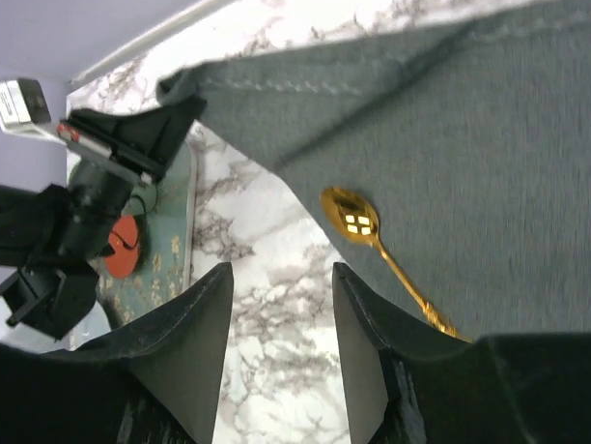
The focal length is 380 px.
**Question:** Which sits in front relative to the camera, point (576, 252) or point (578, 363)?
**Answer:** Point (578, 363).

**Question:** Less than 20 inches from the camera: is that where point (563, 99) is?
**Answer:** Yes.

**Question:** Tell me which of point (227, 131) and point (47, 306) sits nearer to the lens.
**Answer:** Point (47, 306).

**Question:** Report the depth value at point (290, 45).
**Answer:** 17.1 inches.

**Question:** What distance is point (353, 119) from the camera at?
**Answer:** 15.0 inches.

